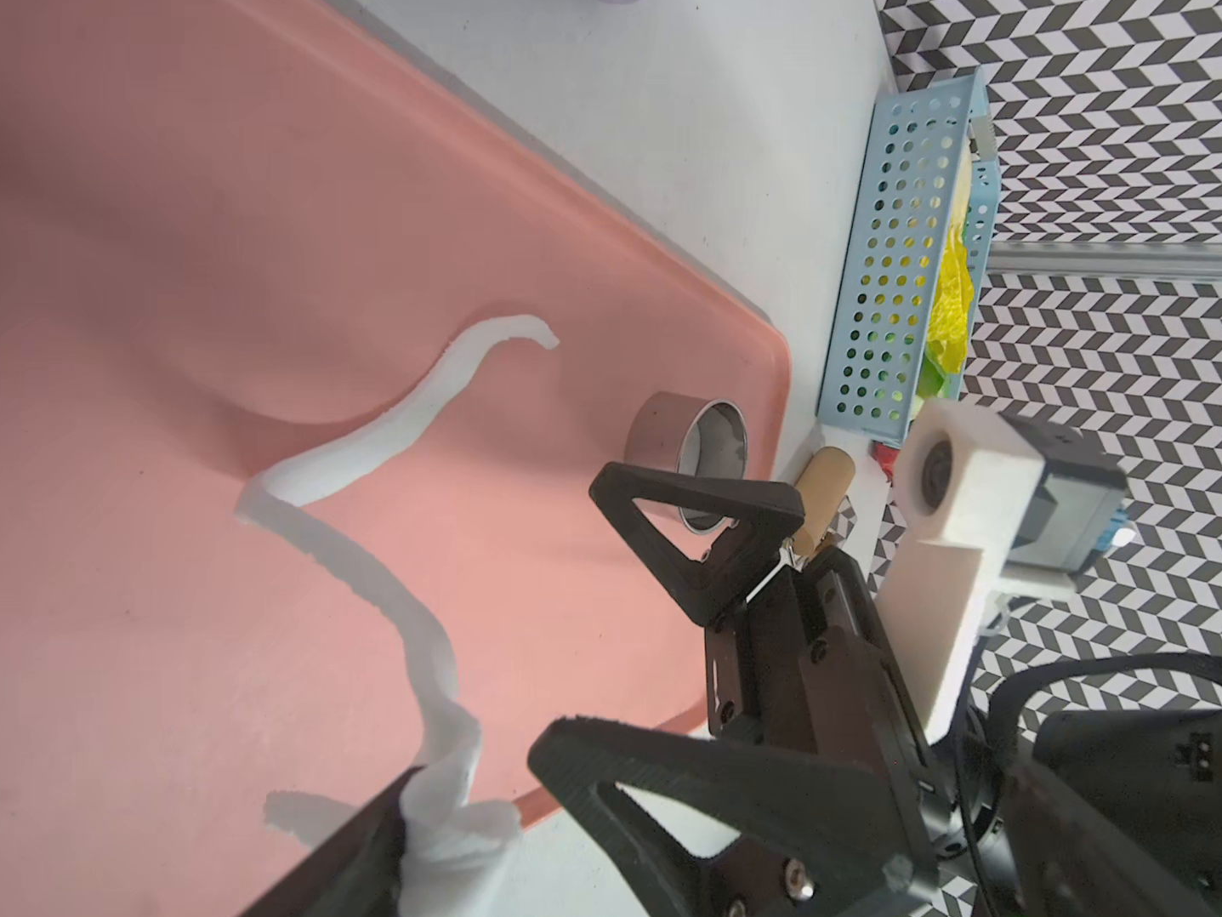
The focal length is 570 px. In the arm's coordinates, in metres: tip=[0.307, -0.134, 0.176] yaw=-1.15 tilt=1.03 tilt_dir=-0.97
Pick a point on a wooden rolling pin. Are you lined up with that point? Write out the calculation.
Wooden rolling pin: pixel (826, 480)
Spot straight below the gripper: (232, 531)
Offset right in the image ≈ 0.411 m
Offset up in the image ≈ -0.112 m (as if seen from straight overhead; perspective puts the point's pixel above the landing spot)
Image right, in the arm's axes = (cos(yaw), sin(yaw)) = (cos(-1.15), sin(-1.15)) = (0.408, -0.913)
Image up, in the arm's axes = (-sin(yaw), cos(yaw)) = (0.913, 0.408)
Move = offset right · image right + offset up · image up = 0.411 · (0.408, -0.913) + (-0.112) · (0.913, 0.408) = (0.065, -0.421) m
New position = tip + move = (0.307, -0.134) + (0.065, -0.421) = (0.372, -0.555) m
Length of the move = √(0.065² + (-0.421)²) = 0.426 m
Lined up (within 0.02 m)? 0.426 ≥ 0.02, so no
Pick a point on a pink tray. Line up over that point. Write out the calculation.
Pink tray: pixel (218, 221)
Spot straight below the gripper: (232, 531)
Offset right in the image ≈ 0.014 m (as if seen from straight overhead; perspective puts the point's pixel left of the landing spot)
Offset up in the image ≈ 0.083 m
Image right, in the arm's axes = (cos(yaw), sin(yaw)) = (cos(-1.15), sin(-1.15)) = (0.408, -0.913)
Image up, in the arm's axes = (-sin(yaw), cos(yaw)) = (0.913, 0.408)
Move = offset right · image right + offset up · image up = 0.014 · (0.408, -0.913) + 0.083 · (0.913, 0.408) = (0.081, 0.021) m
New position = tip + move = (0.307, -0.134) + (0.081, 0.021) = (0.388, -0.113) m
Length of the move = √(0.081² + 0.021²) = 0.084 m
Already lined up (within 0.02 m)? 0.084 ≥ 0.02, so no
